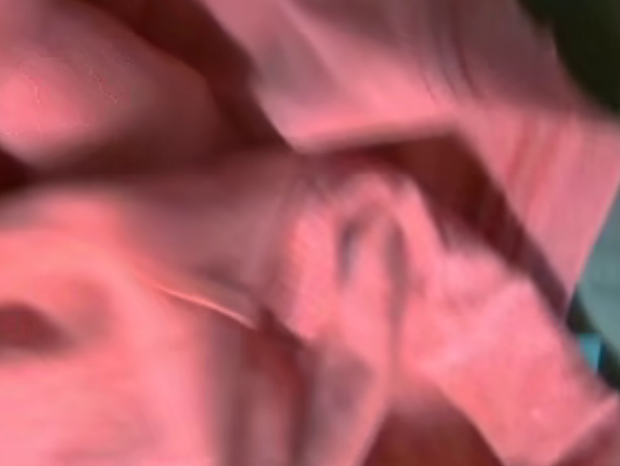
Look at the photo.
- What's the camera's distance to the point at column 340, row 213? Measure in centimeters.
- 14.0 centimeters, roughly.
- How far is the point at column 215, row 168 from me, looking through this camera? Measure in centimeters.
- 14.2 centimeters.
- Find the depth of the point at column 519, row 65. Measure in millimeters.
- About 123 millimeters from the camera.
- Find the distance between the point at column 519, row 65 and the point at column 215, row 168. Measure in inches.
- Roughly 2.3 inches.
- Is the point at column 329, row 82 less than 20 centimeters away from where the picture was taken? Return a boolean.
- true
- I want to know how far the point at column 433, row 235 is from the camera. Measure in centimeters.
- Around 14.1 centimeters.
